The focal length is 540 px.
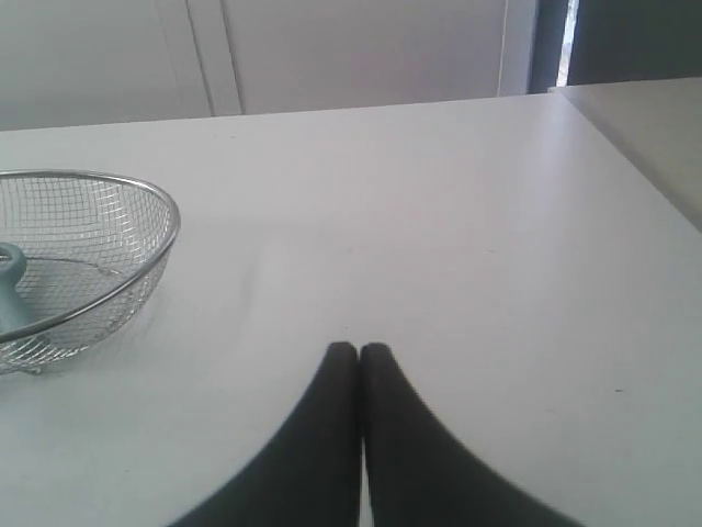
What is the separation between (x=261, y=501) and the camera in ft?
0.205

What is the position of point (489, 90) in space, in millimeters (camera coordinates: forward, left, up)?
(949, -242, 262)

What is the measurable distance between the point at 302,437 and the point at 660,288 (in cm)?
39.2

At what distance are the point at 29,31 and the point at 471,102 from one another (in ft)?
2.302

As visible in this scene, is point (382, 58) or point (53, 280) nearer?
point (53, 280)

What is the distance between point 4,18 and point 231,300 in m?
0.753

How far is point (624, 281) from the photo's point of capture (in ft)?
1.320

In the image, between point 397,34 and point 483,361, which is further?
point 397,34

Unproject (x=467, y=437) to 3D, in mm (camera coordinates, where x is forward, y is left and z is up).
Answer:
(294, -63, -106)

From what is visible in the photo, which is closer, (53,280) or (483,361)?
(483,361)

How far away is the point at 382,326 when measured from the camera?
0.369 meters

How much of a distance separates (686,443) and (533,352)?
0.091m

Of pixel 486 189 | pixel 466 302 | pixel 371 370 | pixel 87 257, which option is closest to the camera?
pixel 371 370

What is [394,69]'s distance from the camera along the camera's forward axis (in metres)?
0.920

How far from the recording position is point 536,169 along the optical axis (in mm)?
561

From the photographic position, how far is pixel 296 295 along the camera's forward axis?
400mm

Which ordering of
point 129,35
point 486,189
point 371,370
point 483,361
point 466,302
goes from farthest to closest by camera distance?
point 129,35 → point 486,189 → point 466,302 → point 483,361 → point 371,370

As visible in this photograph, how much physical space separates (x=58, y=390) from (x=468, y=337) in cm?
25.8

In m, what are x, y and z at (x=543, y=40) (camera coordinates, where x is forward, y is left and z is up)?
(0.903, -0.318, 0.332)

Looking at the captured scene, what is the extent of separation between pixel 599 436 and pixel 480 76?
75.4 cm

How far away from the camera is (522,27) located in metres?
0.891

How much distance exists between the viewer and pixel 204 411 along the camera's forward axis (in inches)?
12.37

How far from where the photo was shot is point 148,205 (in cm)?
42.0
